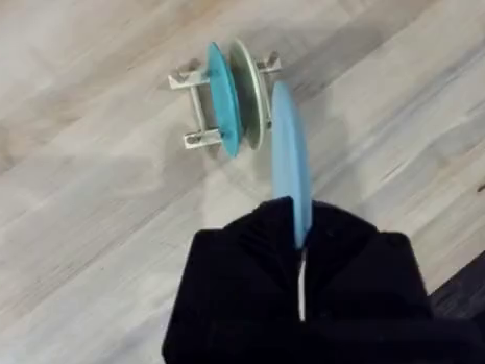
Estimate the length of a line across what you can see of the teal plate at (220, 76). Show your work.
True size ≈ 10.5 cm
Opposite edges: (214, 42), (235, 155)
Apparent size = √((235 − 214)² + (155 − 42)²) = 115 px
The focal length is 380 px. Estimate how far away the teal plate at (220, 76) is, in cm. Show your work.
Depth = focal length × true size / apparent size = 380 × 10.5 / 115 = 34.7 cm
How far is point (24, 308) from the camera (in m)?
0.438
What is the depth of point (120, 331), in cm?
46.0
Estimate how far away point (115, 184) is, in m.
0.438
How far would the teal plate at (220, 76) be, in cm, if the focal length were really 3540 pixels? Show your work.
Depth = focal length × true size / apparent size = 3540 × 10.5 / 115 = 323.2 cm
